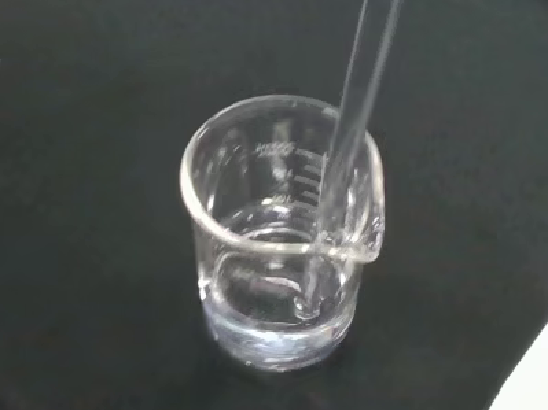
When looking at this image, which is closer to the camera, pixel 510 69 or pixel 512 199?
pixel 512 199

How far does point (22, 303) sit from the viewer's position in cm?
35.7

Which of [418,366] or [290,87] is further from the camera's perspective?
[290,87]

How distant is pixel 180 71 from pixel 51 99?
68mm

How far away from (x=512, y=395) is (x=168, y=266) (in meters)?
0.151

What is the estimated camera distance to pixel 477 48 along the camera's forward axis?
0.452 m

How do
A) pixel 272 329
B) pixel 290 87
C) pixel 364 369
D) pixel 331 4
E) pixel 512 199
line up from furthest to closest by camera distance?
pixel 331 4, pixel 290 87, pixel 512 199, pixel 364 369, pixel 272 329

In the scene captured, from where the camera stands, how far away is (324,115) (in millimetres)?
297

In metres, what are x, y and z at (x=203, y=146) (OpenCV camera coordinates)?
(-0.024, -0.021, 0.289)

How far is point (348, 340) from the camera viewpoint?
0.350m

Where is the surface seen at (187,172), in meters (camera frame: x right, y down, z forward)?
(-0.029, -0.011, 0.277)

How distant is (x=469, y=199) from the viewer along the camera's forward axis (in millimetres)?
394

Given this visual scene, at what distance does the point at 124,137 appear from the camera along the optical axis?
412 millimetres

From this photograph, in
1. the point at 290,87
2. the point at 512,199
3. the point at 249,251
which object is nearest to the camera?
the point at 249,251

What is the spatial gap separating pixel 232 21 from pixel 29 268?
182 millimetres

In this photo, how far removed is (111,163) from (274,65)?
104 millimetres

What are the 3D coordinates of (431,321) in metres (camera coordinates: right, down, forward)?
(0.066, 0.049, 0.357)

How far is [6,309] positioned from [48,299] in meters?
0.018

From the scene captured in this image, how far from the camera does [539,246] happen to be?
380 mm

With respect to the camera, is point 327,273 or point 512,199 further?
point 512,199

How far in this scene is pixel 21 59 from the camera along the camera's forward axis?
1.449 feet

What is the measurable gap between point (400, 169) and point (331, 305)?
0.112 meters

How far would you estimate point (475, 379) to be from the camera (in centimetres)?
34.2
